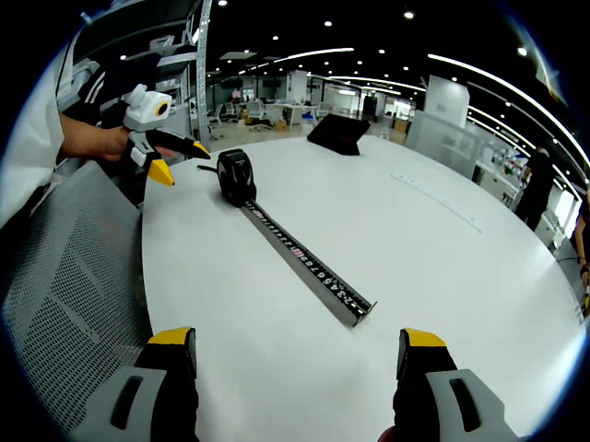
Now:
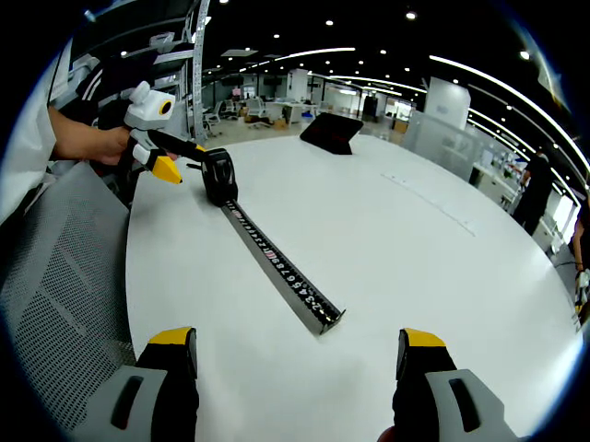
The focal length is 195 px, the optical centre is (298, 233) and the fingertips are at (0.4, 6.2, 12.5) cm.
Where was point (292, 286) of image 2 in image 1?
[324, 283]
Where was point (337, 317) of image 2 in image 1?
[369, 309]
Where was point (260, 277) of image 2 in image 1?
[286, 275]
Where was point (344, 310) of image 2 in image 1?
[375, 302]
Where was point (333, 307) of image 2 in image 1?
[363, 300]
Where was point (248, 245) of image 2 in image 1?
[273, 244]
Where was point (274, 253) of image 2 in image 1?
[301, 251]
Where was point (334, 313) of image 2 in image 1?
[365, 306]
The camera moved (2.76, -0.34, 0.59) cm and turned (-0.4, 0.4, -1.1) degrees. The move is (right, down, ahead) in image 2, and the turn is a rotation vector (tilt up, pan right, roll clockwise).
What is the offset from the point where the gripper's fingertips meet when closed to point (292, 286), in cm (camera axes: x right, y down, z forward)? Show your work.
Match in image 1: (324, 283)
Lens distortion: small
Without the rotation = (324, 283) rotated by (0.4, -0.4, 1.1) degrees = (322, 282)
Disparity in x = 322 − 292 = 30 px
Pixels from centre = 322 − 298 = 24 px
Depth = (focal length × move right − pixels from centre × move ahead) ÷ disparity = (195 × 2.76 − 24 × 0.59) ÷ 30 = (538.2 − 14.16) ÷ 30 = 524.04 ÷ 30 = 17.5 cm
Right of the camera = (x − centre x) × depth ÷ focal length = (292 − 298) × 17.5 ÷ 195 = -0.5 cm
Down from the camera = (y − centre y) × depth ÷ focal length = (286 − 233) × 17.5 ÷ 195 = 4.8 cm
From the fingertips = (right, down, depth) − fingertips = (-0.5, 4.8, 17.5) − (0.4, 6.2, 12.5) = (-0.9, -1.4, 5.0) cm
Between the fingers? no
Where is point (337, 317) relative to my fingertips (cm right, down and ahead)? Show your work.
Match in image 1: (369, 309)
Lens distortion: too large to triangulate
Estimated depth ≈ 15.6 cm
Right of the camera ≈ 3.4 cm
Down from the camera ≈ 7.2 cm
From the fingertips = (right, down, depth) − fingertips = (3.4, 7.2, 15.6) − (0.4, 6.2, 12.5) = (3.0, 1.0, 3.1) cm
Between the fingers? no
